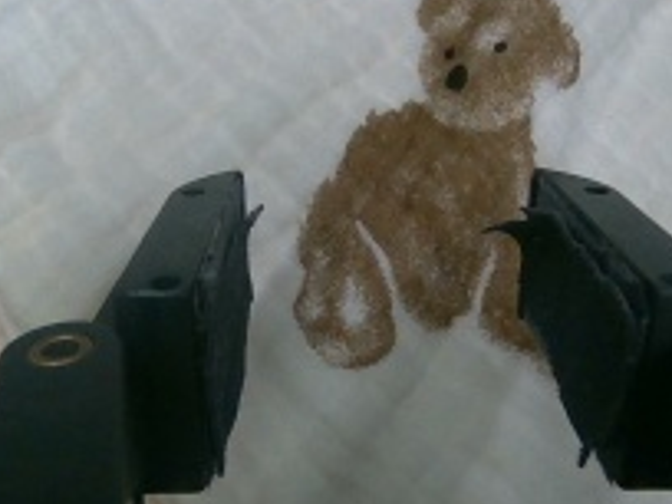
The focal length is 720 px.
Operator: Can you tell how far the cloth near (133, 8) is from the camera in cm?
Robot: ~14 centimetres
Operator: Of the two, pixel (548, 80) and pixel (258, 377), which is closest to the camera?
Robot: Pixel (258, 377)
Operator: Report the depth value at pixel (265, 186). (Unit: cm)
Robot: ~13 centimetres
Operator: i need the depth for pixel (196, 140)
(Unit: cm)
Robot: ~13 centimetres
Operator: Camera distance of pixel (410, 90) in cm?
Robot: ~14 centimetres
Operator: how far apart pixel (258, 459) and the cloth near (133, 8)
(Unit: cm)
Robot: ~9 centimetres
